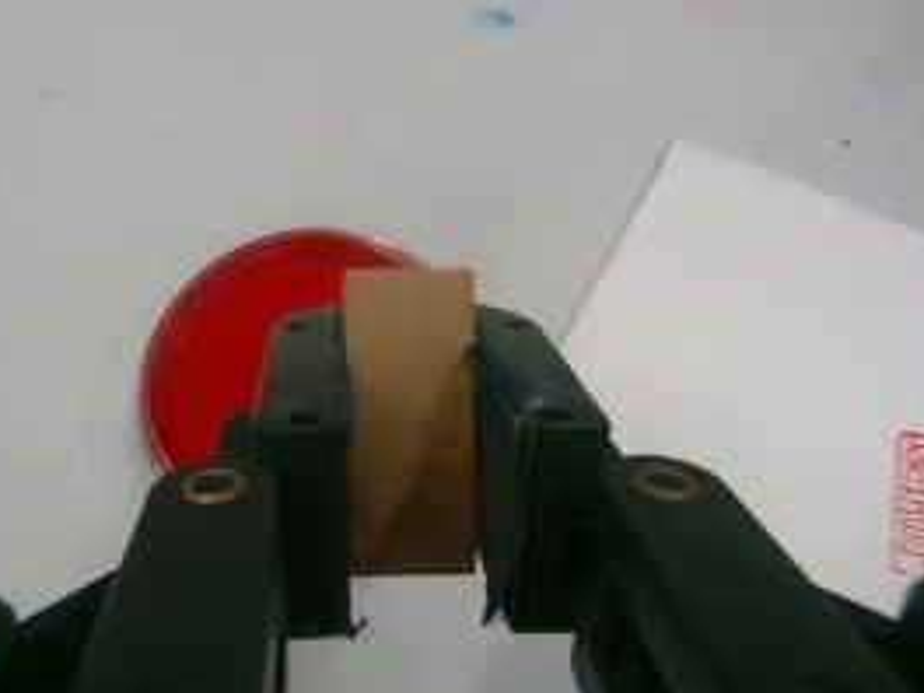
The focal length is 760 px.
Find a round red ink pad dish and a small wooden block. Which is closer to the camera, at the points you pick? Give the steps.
Round red ink pad dish: pixel (274, 278), depth: about 18.7 cm
Small wooden block: pixel (407, 306), depth: about 9.7 cm
Comparison: 9.7 < 18.7
Answer: small wooden block
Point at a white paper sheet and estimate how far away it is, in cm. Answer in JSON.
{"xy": [806, 348], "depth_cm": 17.7}
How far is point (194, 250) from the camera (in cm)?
20.8
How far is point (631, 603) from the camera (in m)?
0.07
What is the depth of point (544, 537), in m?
0.08
